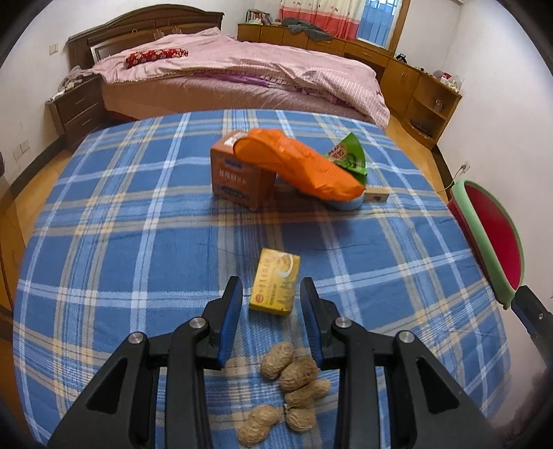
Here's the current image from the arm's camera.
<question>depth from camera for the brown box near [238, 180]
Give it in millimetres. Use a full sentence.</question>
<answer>The range from the camera to the brown box near [238, 180] is 161 mm.</answer>
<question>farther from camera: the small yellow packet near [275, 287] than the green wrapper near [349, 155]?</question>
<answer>No</answer>
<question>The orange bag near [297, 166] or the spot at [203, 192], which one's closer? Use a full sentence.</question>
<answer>Of the spot at [203, 192] and the orange bag near [297, 166], the one in front from the camera's view is the orange bag near [297, 166].</answer>
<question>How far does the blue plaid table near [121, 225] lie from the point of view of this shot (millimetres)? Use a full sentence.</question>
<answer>Measured from the camera, the blue plaid table near [121, 225] is 153 mm away.</answer>
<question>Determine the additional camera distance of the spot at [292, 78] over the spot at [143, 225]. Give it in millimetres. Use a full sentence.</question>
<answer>The spot at [292, 78] is farther from the camera than the spot at [143, 225] by 501 mm.</answer>
